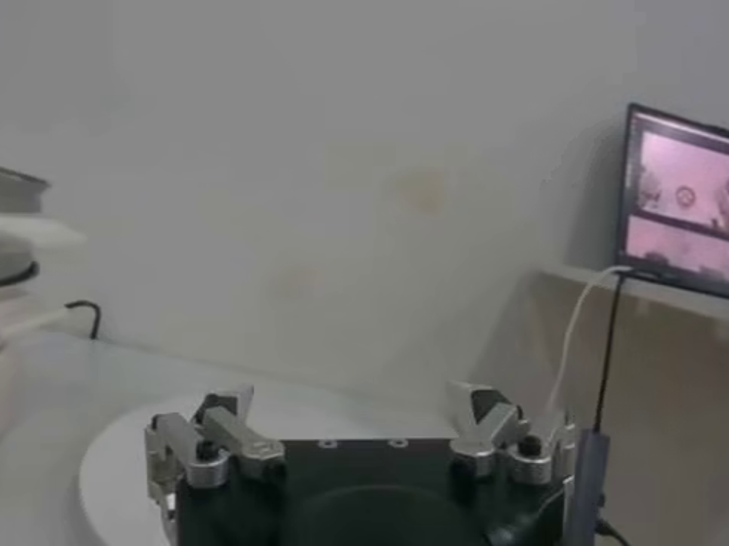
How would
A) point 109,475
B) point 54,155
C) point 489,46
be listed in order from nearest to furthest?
1. point 109,475
2. point 54,155
3. point 489,46

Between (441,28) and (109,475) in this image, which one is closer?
(109,475)

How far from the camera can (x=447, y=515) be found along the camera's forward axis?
132 millimetres

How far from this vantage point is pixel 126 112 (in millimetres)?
660

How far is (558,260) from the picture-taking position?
2.603 feet

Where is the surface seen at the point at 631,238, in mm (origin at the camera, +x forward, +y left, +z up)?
(712, -373, 48)

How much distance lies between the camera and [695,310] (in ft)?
1.517

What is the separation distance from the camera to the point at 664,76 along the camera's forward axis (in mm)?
795

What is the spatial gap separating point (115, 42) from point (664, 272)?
2.713ft

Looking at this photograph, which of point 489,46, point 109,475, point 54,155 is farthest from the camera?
point 489,46

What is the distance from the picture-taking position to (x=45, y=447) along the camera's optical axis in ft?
1.307

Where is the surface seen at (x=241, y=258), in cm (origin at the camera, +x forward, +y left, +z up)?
(70.0, 18.0, 2.0)

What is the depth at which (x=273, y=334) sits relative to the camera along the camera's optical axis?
719mm

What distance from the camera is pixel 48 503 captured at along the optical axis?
1.100ft

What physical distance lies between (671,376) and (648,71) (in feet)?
1.555

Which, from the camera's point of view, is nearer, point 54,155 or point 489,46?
point 54,155

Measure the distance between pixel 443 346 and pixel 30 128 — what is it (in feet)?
2.218

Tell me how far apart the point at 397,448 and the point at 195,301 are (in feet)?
1.925

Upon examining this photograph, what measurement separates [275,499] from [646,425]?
83.6 centimetres

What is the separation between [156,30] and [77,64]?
0.118 m

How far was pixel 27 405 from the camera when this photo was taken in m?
0.454

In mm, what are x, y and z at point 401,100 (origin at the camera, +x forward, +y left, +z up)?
(720, -53, 250)

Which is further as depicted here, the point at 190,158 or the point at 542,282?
the point at 542,282
